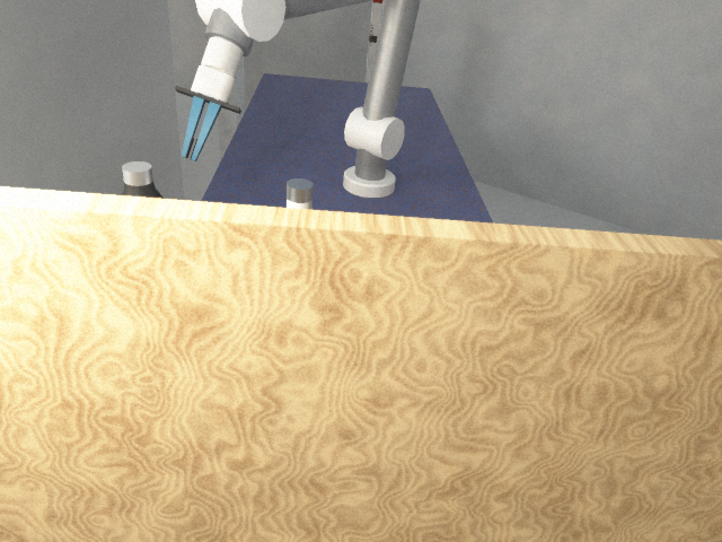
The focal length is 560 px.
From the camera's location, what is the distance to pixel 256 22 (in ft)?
2.82

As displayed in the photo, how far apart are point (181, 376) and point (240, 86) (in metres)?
2.48

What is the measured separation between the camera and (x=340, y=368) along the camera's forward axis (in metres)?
0.32

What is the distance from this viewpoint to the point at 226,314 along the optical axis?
300 mm

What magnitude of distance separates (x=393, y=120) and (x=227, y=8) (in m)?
0.48

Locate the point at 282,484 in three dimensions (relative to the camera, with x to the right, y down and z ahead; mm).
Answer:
(-54, 147, 381)

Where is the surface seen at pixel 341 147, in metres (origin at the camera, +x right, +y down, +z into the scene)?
(-0.056, -0.350, 1.574)

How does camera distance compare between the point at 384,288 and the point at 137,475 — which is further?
the point at 137,475

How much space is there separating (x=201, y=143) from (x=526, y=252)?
0.71 metres

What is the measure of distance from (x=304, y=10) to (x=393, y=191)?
0.50 meters

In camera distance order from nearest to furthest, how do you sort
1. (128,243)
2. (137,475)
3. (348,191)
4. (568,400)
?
(128,243)
(568,400)
(137,475)
(348,191)

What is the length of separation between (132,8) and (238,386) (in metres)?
1.73

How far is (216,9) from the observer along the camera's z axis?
2.814ft

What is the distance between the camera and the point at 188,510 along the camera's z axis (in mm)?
394

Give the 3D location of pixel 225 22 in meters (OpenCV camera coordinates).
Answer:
(-0.208, -0.380, 0.848)

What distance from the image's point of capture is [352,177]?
1.31 m

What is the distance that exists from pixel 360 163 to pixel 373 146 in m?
0.07

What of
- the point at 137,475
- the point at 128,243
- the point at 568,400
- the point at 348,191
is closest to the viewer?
the point at 128,243

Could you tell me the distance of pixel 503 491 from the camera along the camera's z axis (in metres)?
0.39

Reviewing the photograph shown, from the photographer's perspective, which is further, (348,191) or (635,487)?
(348,191)

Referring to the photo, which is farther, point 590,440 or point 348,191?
point 348,191

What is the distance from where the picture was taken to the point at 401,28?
116.0cm

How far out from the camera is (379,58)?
1192 millimetres
